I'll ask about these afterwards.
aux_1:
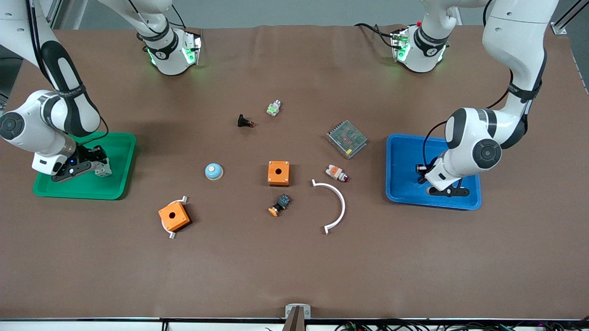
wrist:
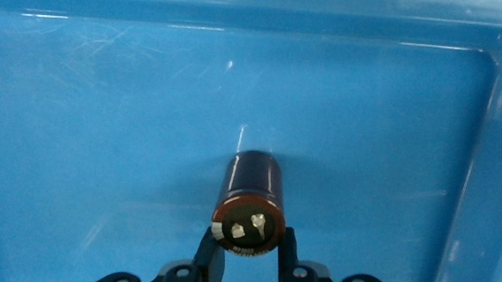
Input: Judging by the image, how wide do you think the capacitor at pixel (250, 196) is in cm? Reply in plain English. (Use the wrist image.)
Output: The capacitor at pixel (250, 196) is roughly 3 centimeters across.
